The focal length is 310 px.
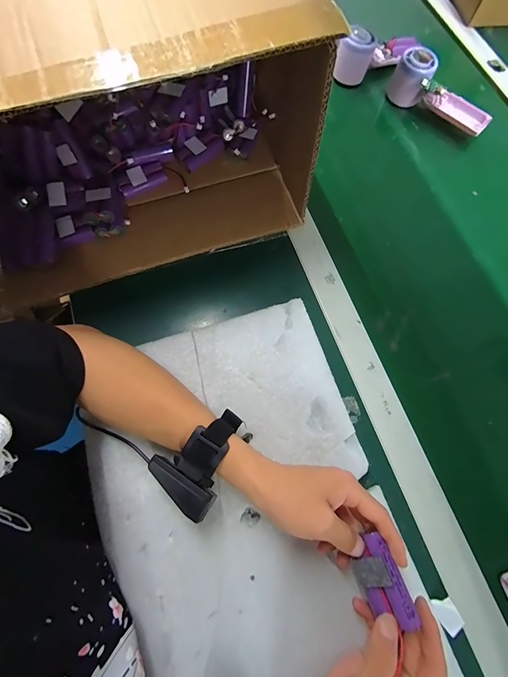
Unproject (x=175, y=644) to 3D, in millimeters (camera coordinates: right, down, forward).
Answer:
(-71, 276, 276)

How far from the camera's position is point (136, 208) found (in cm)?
42.2

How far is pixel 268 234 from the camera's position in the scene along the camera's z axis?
0.416 meters

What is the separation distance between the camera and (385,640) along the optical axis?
0.232 m

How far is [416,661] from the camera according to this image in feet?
0.771

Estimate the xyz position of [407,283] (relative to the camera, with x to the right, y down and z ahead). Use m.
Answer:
(0.274, -0.098, 0.547)

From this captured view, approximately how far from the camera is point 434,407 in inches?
17.50

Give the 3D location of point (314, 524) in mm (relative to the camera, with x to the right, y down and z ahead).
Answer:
(47, 146, 240)

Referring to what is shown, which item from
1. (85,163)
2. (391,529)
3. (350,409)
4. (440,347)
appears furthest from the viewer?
(440,347)

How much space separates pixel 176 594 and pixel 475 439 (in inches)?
15.27

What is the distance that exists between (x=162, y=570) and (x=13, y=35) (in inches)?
17.52

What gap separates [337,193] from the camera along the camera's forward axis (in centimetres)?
57.9

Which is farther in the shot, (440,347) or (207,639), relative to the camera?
(440,347)

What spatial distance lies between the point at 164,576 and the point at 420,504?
26.6 cm

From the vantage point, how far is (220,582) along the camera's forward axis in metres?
0.293

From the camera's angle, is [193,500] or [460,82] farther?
[460,82]

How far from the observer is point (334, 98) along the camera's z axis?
0.529 meters

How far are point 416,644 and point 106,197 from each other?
1.753ft

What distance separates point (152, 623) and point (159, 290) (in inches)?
13.49

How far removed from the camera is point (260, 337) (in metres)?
0.363

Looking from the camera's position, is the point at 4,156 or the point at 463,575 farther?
the point at 4,156

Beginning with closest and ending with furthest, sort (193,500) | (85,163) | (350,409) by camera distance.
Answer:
(193,500) < (350,409) < (85,163)

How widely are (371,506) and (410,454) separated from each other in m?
0.108
